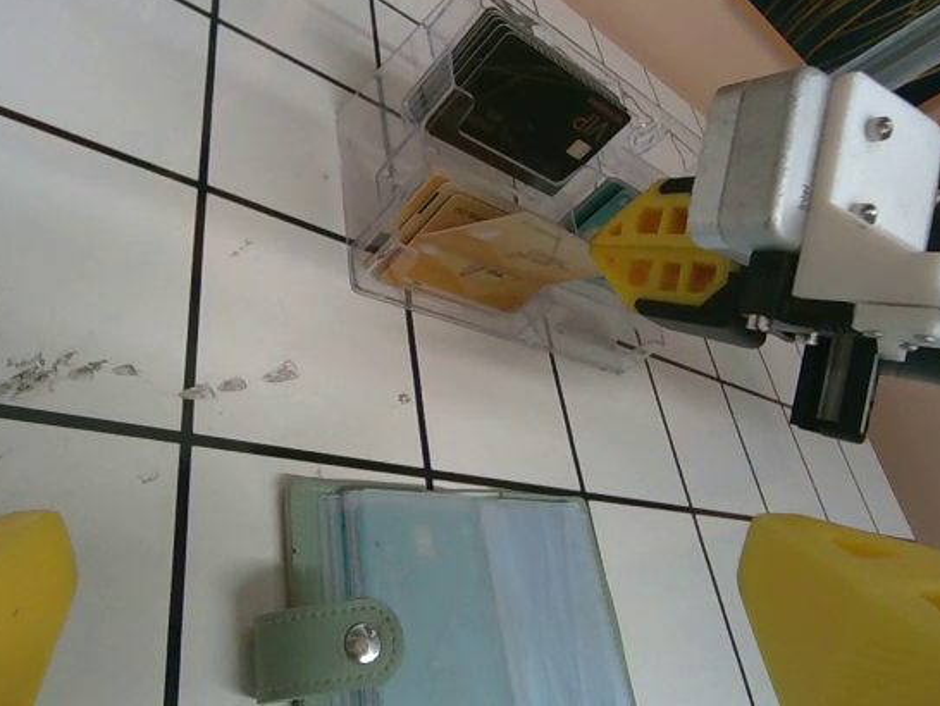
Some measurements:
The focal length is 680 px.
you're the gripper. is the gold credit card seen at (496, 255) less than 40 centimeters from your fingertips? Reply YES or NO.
YES

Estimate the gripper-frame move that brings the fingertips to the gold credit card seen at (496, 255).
Shift 1.6 inches right, 1.8 inches down and 8.4 inches forward.

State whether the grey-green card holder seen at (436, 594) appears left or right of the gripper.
Right for the grey-green card holder seen at (436, 594).

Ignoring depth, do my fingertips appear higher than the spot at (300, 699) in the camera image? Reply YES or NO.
YES.

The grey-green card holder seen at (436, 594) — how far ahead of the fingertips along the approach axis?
Close to 3.7 inches.

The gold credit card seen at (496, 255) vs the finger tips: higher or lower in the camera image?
In the camera image, the gold credit card seen at (496, 255) appears higher than the finger tips.

